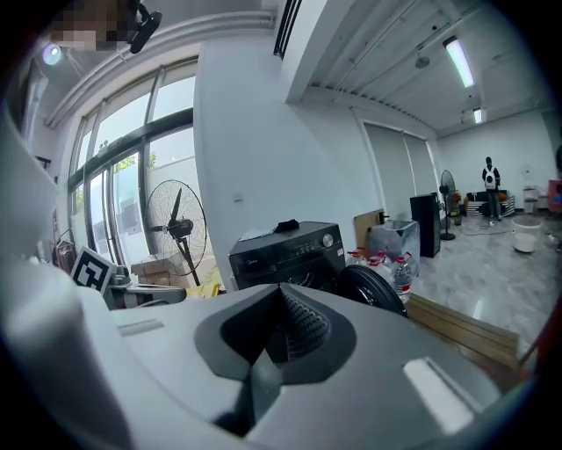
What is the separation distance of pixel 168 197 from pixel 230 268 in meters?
0.902

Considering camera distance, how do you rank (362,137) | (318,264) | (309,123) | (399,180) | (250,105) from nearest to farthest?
(318,264), (250,105), (309,123), (362,137), (399,180)

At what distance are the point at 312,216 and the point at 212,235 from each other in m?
1.101

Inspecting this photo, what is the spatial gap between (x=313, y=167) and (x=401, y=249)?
4.544ft

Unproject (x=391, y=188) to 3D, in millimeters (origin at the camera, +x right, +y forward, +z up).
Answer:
(2063, 2041, 587)

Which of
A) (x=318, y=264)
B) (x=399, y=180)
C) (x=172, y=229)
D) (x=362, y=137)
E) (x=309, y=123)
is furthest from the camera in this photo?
(x=399, y=180)

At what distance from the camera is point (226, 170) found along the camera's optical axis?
128.7 centimetres

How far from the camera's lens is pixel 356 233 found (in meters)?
1.626

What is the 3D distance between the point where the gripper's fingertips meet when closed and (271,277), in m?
0.547

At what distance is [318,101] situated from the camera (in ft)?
4.912

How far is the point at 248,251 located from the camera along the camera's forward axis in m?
0.589

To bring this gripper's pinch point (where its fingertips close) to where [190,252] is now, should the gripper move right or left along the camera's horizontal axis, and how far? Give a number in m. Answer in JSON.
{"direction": "left", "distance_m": 0.750}

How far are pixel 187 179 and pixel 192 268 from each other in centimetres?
116.8

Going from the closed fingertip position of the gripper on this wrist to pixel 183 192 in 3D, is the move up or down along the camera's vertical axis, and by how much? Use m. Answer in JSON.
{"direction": "up", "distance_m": 0.264}

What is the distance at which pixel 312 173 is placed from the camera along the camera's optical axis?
149.2 cm

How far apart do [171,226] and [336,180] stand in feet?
5.927

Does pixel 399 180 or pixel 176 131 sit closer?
pixel 176 131

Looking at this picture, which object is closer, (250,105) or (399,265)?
(399,265)

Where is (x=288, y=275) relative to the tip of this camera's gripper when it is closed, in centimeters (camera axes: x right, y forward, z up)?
(4.1, 51.5, -22.1)

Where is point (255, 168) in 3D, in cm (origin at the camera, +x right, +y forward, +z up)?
(-27.3, 135.4, 55.1)

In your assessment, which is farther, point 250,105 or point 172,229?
point 250,105

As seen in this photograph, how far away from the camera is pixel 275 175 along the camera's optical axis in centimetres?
140.0

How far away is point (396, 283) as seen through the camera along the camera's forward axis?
37.53 inches

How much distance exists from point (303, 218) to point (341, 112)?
1.766 metres

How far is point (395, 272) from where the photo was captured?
0.980 meters

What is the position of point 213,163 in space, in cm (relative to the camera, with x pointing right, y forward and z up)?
(-71.7, 125.6, 60.2)

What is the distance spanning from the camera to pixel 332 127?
1.554m
